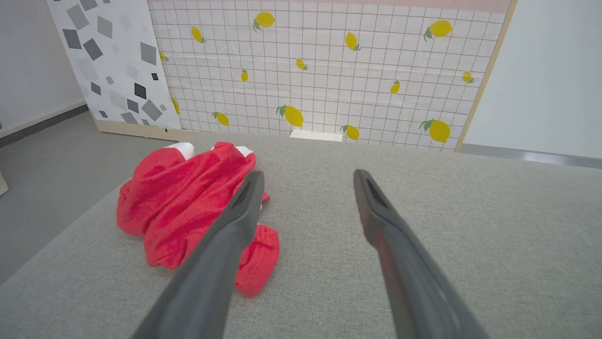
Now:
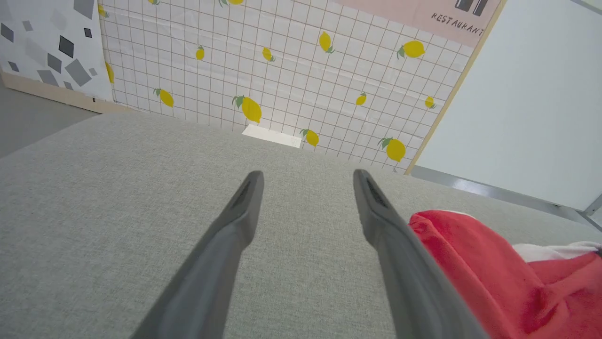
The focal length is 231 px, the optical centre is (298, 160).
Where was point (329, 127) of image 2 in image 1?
[368, 119]
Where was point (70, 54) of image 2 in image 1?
[144, 97]
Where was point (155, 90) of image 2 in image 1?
[212, 114]
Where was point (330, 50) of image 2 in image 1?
[357, 47]
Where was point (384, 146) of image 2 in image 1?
[426, 129]
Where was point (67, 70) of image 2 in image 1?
[143, 110]
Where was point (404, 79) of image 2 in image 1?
[436, 59]
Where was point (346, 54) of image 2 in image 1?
[373, 48]
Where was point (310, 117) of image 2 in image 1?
[347, 113]
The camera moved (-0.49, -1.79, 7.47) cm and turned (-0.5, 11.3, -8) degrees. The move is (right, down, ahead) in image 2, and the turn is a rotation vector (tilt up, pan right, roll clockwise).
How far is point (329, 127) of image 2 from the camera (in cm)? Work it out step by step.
In image 1: (368, 119)
Lens distortion: small
With the camera's turn undone = (368, 119) rotated by (0.5, -11.3, 8) degrees = (326, 125)
Disparity in x = 326 - 329 = -3 px, too small to triangulate
Estimated depth ≈ 87.4 cm
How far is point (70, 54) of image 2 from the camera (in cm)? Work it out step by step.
In image 1: (144, 97)
Lens distortion: too large to triangulate
Estimated depth ≈ 82.2 cm
